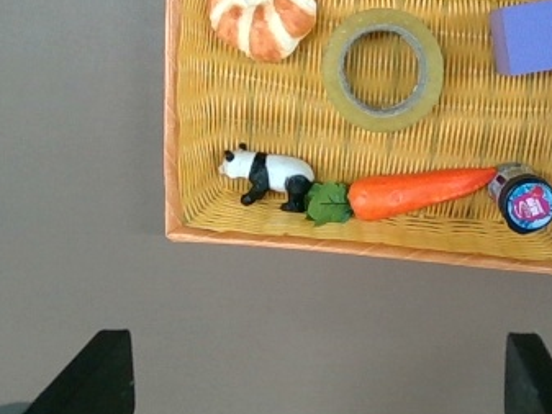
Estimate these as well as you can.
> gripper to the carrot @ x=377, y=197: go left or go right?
right
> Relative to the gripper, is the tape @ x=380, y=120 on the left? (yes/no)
no
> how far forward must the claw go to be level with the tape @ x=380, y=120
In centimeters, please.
42.4 cm
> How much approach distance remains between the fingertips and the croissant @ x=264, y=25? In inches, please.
16.6 in
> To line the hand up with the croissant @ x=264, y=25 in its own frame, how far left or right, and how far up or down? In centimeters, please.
left 7.6 cm, up 12.1 cm
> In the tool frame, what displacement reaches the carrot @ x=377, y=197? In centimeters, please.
right 2.7 cm, down 3.9 cm, forward 43.9 cm
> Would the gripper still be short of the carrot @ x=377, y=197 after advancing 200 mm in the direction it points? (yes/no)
yes
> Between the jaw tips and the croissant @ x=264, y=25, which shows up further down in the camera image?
the jaw tips
